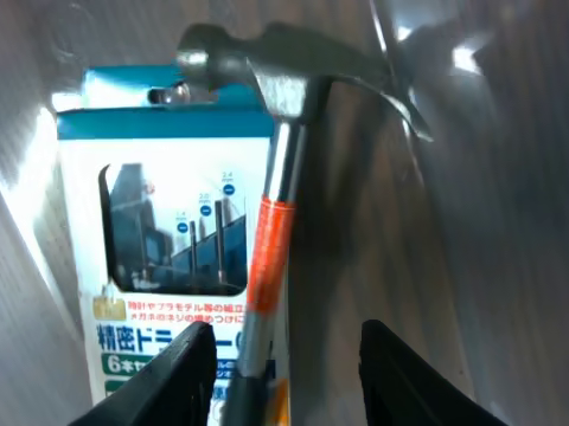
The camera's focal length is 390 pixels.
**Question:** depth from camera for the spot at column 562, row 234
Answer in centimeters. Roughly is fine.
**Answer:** 15

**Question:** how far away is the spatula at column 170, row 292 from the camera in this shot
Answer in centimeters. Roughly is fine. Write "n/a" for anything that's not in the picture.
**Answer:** n/a

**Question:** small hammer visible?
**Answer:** yes

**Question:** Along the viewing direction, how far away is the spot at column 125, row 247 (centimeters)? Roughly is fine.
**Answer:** 13

